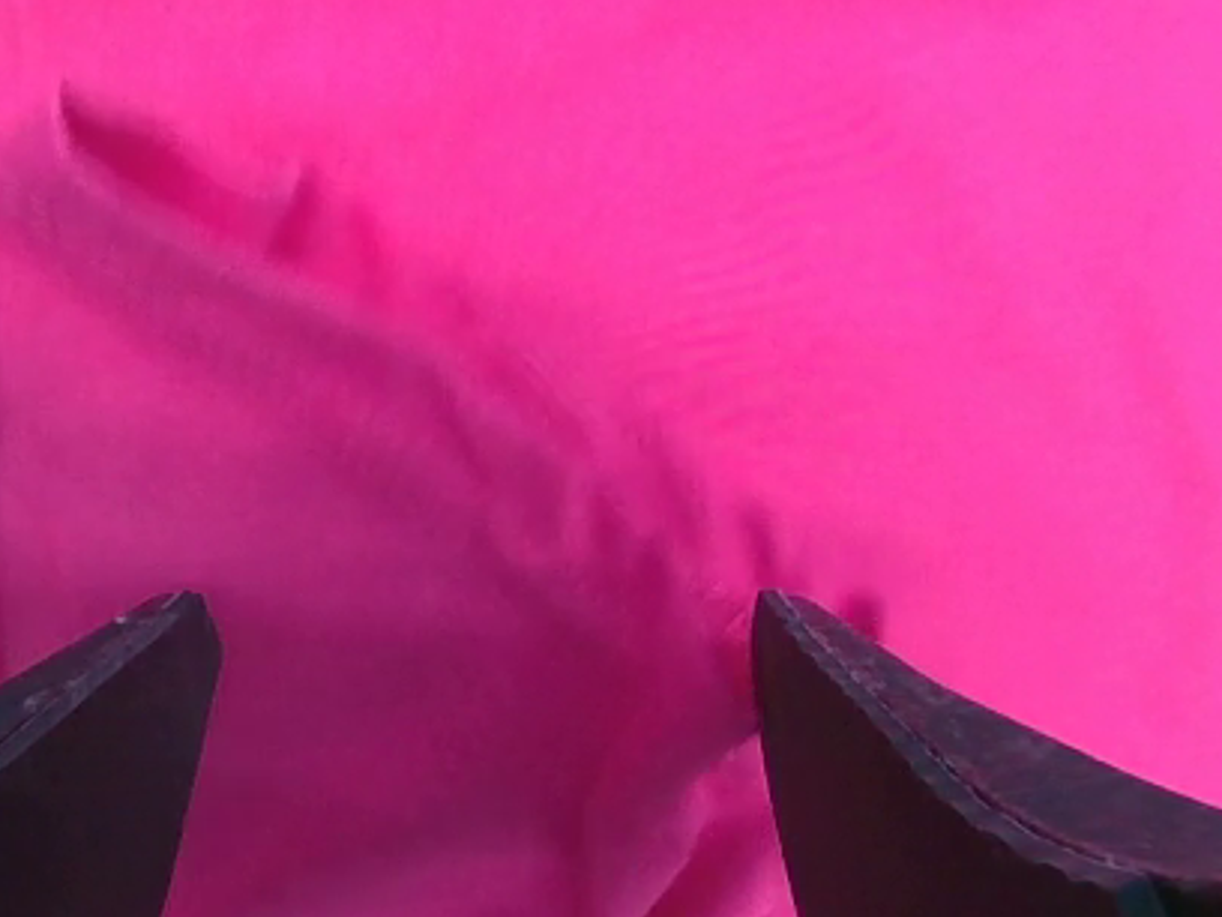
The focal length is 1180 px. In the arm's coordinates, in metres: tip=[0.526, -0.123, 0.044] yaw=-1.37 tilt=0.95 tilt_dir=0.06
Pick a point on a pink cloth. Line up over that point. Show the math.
Pink cloth: at (588, 202)
Where the gripper would land: (473, 614)
Error right in the picture ≈ 0.017 m
Error up in the picture ≈ 0.057 m
Picture right, in the arm's axes = (cos(yaw), sin(yaw)) = (cos(-1.37), sin(-1.37)) = (0.199, -0.980)
Picture up, in the arm's axes = (-sin(yaw), cos(yaw)) = (0.980, 0.199)
Move = error right × picture right + error up × picture up = 0.017 × (0.199, -0.980) + 0.057 × (0.980, 0.199) = (0.059, -0.005) m
New position = tip + move = (0.526, -0.123) + (0.059, -0.005) = (0.585, -0.128) m
Distance to move = √(0.059² + (-0.005)²) = 0.059 m
Already lined up (within 0.02 m)? 0.059 ≥ 0.02, so no
